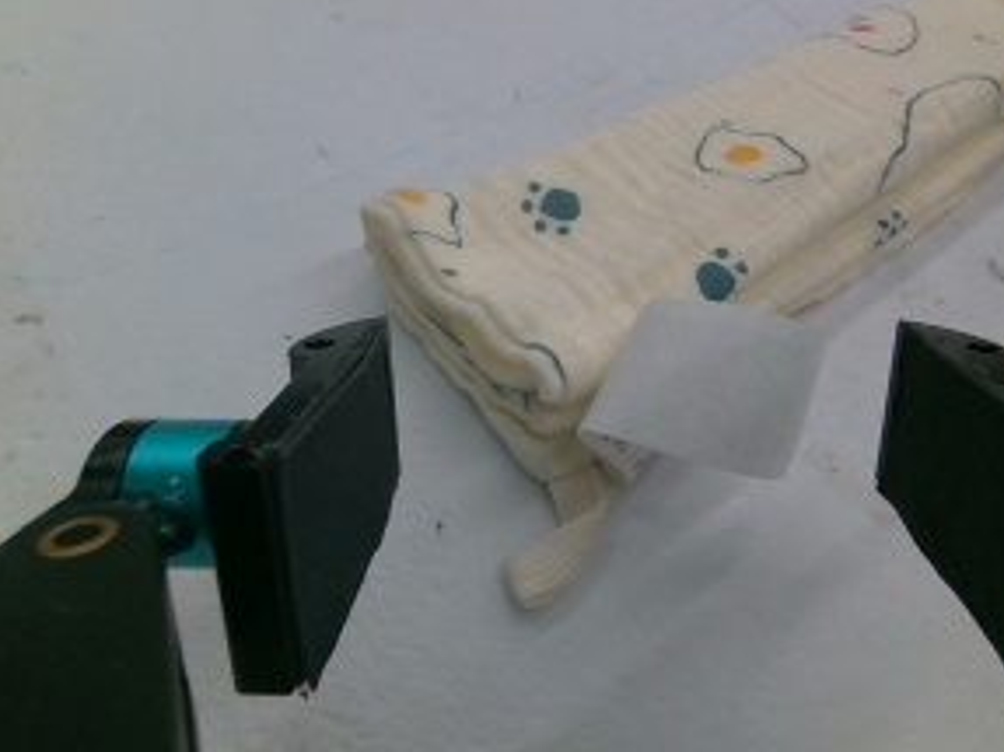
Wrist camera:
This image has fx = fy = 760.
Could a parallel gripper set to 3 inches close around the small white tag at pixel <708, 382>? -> Yes.
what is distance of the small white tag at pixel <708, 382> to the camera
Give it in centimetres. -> Estimated at 13.7 centimetres.
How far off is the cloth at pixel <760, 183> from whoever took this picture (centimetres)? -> Estimated at 19.4 centimetres.
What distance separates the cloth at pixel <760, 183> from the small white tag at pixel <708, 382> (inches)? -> Straight line: 3.1 inches.
